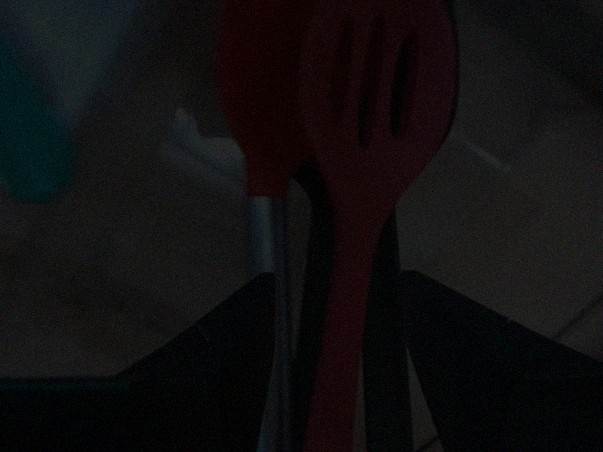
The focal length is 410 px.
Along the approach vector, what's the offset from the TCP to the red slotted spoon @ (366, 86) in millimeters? 64 millimeters
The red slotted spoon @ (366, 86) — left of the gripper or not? no
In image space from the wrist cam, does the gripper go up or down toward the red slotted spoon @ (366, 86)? up
